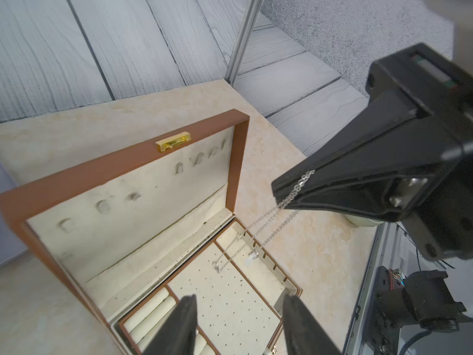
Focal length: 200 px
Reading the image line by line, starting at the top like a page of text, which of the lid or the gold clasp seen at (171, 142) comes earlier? The gold clasp
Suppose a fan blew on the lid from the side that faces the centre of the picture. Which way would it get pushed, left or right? Left
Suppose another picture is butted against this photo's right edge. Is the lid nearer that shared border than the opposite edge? No
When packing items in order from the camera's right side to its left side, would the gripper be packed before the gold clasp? Yes
